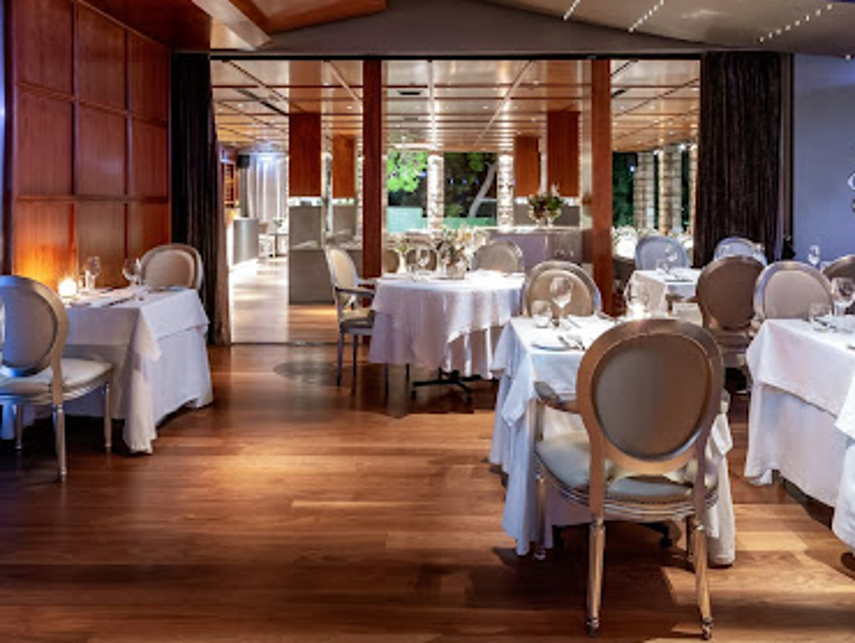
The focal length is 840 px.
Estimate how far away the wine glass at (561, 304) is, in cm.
442.2
